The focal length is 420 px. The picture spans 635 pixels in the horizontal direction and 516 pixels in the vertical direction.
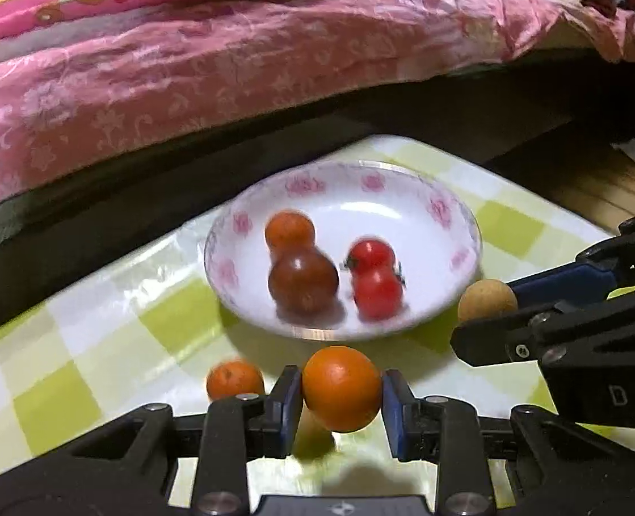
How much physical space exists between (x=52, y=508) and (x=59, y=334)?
0.252 meters

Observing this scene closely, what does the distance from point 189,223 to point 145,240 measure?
0.043m

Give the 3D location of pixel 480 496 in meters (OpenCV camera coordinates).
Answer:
(0.027, 0.040, 0.059)

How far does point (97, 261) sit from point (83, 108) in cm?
12.4

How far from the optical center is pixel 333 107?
406 millimetres

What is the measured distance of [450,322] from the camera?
0.255 metres

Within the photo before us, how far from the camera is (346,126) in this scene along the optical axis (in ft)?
1.378

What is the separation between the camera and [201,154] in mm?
343

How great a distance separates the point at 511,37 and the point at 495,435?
0.618 meters

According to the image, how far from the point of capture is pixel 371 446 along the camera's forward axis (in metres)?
0.196

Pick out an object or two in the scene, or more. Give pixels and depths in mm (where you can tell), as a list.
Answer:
- dark tomato (302, 280): 240 mm
- plate (429, 209): 313 mm
- checked table (71, 397): 221 mm
- smaller orange (235, 378): 208 mm
- brown longan (486, 300)

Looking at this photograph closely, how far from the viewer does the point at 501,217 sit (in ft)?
1.086

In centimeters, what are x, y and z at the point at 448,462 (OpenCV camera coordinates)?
(2.5, 3.9, 7.1)

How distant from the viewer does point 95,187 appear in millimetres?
305

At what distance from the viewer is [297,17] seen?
0.354 metres

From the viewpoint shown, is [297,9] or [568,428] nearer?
[568,428]

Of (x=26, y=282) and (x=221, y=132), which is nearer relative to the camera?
(x=26, y=282)

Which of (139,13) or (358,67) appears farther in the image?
(358,67)
